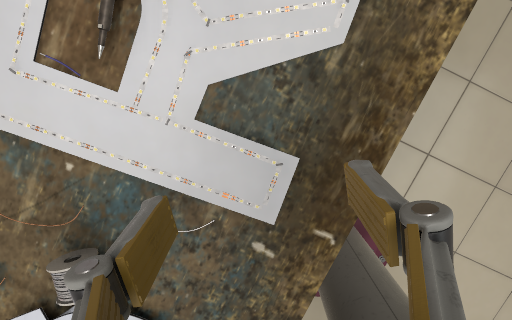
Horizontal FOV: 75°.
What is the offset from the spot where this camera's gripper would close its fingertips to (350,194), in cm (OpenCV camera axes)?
(4.8, -0.8, 0.1)

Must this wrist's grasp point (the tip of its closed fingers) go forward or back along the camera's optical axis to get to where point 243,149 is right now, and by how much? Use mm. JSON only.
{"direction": "forward", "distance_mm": 158}

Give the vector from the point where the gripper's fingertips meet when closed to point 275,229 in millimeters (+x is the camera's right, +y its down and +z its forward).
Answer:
(19, 46, 177)

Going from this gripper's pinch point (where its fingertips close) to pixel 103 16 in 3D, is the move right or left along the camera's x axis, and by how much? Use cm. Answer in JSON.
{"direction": "left", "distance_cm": 12.9}

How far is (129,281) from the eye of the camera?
13.2cm

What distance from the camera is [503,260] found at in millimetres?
1188

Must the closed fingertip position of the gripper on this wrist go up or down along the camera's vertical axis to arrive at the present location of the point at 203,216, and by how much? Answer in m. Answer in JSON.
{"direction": "down", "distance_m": 0.032}

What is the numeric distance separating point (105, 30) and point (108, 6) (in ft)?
0.064

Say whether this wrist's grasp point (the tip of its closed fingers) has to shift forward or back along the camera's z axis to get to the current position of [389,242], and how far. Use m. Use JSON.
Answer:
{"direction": "back", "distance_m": 0.045}

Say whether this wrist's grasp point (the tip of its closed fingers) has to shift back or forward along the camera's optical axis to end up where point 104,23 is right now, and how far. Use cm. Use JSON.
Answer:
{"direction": "forward", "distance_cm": 11.2}

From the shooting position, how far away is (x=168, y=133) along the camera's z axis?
327 mm

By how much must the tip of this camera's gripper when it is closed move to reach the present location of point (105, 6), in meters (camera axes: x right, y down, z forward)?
(-0.127, -0.154, 0.110)

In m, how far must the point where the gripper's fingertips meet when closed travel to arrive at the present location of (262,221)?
0.180

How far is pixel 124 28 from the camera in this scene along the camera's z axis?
1.026ft

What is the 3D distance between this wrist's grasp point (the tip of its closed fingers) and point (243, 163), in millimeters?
164

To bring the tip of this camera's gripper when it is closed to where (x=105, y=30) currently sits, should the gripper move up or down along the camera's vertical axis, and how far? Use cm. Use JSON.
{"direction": "up", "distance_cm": 13.6}

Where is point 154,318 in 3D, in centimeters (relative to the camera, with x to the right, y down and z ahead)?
(-11.1, 17.3, 36.6)

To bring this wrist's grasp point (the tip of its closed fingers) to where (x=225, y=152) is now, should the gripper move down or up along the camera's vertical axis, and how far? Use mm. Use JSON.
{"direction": "up", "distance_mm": 33}
